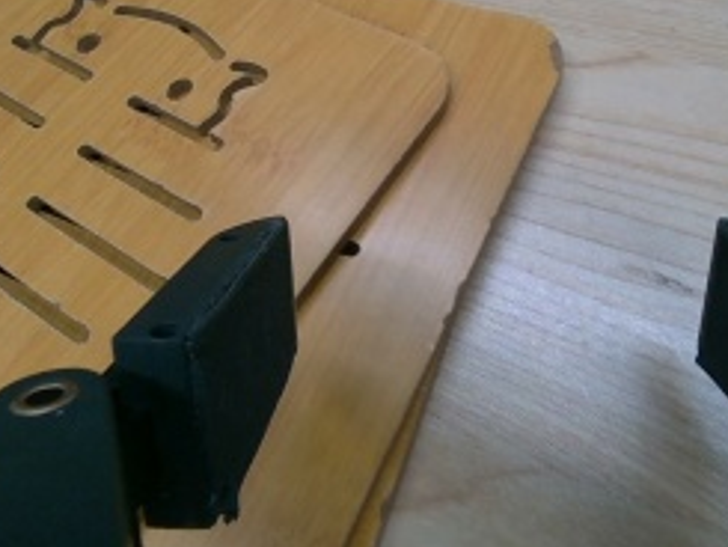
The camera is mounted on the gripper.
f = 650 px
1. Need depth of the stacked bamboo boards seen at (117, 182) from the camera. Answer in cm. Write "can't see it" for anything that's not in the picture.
Around 14.6 cm
